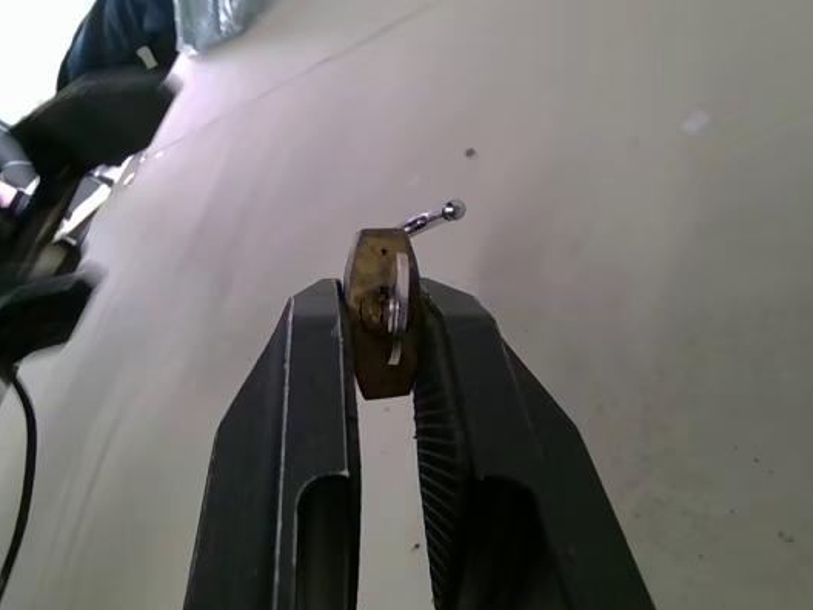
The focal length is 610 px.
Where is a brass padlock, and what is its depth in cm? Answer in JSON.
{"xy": [379, 287], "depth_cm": 9.0}
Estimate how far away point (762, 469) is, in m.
0.099
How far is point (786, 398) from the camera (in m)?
0.101
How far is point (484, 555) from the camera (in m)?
0.064
